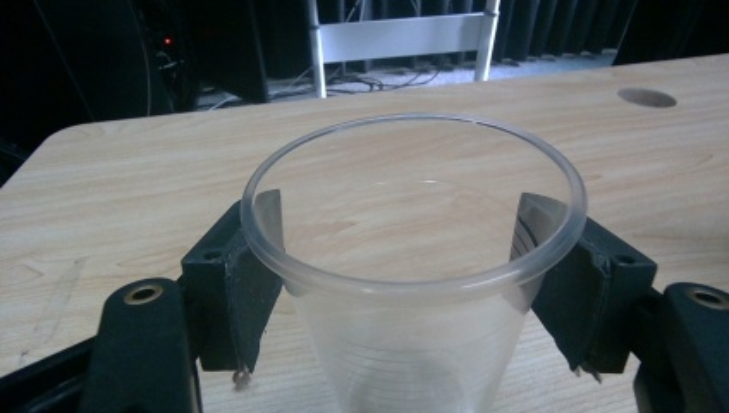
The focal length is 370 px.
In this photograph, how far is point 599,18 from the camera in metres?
2.045

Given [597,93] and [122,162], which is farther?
[597,93]

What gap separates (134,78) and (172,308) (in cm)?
131.1

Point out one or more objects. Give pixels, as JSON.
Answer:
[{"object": "cup", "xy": [413, 284]}]

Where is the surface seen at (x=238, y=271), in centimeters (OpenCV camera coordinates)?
(-2.6, 1.3, 7.5)

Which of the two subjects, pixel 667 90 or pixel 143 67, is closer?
pixel 667 90

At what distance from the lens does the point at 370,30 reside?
149.2 cm

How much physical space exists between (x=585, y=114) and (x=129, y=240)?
1.222ft

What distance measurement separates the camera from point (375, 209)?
0.141m

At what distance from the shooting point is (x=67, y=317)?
0.563ft

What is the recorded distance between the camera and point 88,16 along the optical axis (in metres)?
0.999

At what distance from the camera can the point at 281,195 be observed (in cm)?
10.0

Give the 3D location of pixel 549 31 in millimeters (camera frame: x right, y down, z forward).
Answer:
(1030, -977, 2066)

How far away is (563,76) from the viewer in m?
0.410

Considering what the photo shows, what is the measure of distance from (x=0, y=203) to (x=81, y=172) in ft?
0.159

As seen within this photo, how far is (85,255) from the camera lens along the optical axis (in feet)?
0.674

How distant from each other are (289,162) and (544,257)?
68 mm

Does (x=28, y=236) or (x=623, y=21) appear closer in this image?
(x=28, y=236)
